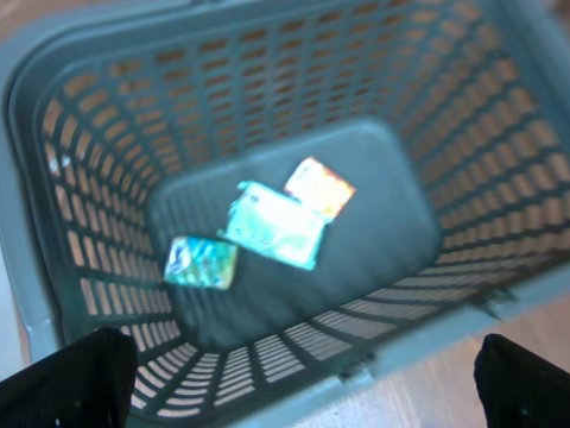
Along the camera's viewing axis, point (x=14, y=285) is 21.5 cm out.
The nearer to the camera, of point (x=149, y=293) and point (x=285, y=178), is point (x=149, y=293).
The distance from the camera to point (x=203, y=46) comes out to 32.2 cm.
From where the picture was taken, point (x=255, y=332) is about 45.8 cm away.
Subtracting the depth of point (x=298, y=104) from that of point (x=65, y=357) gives -37.9 cm.
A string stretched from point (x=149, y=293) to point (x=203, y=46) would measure 23.7 cm.
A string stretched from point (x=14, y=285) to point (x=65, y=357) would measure 17.4 cm.
